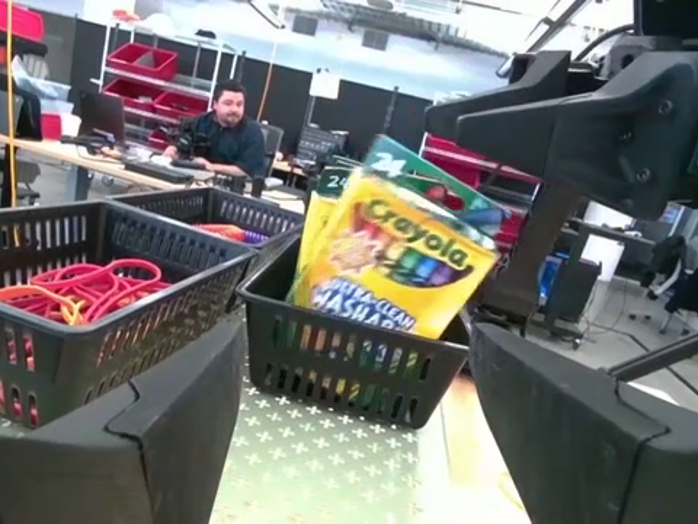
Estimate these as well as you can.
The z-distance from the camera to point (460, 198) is 0.21 m.
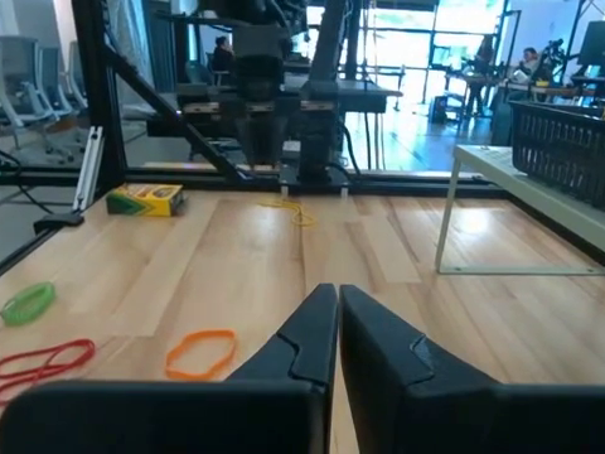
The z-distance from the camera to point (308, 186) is 0.73 m.
